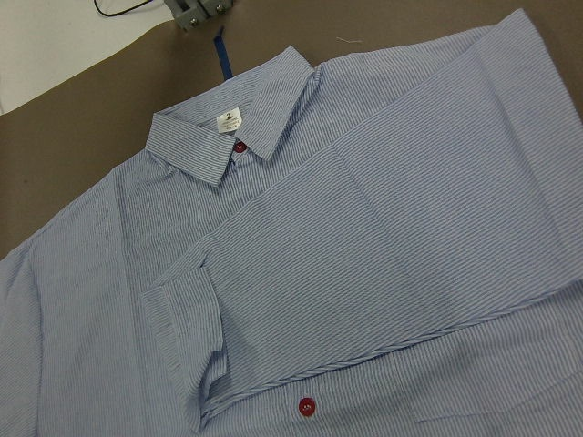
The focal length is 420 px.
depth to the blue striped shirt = 337 mm
